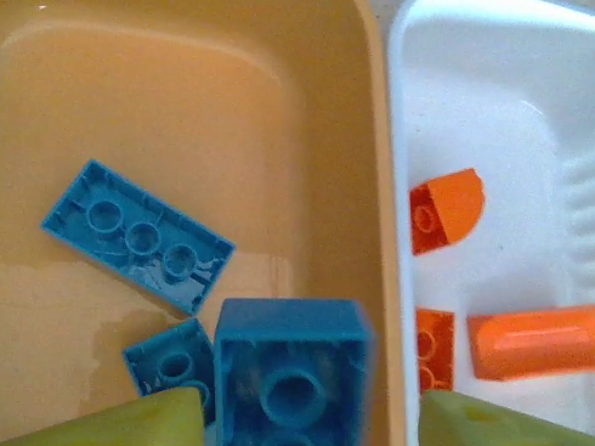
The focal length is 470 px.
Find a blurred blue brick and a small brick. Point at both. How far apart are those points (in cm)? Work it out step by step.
Blurred blue brick: at (285, 350), depth ≈ 8.7 cm
Small brick: at (168, 360), depth ≈ 17.6 cm
Offset across the image ≈ 5.3 cm
Depth offset = 17.6 - 8.7 = 8.9 cm
Total distance = sqrt(offset across the image^2 + depth offset^2) = sqrt(5.3^2 + 8.9^2) = 10.4 cm
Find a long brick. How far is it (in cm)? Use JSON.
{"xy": [140, 237], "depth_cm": 17.9}
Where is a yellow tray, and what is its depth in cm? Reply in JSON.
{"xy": [219, 95], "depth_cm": 22.2}
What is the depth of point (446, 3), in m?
0.203
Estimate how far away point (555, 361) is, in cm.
22.8
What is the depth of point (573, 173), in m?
0.277
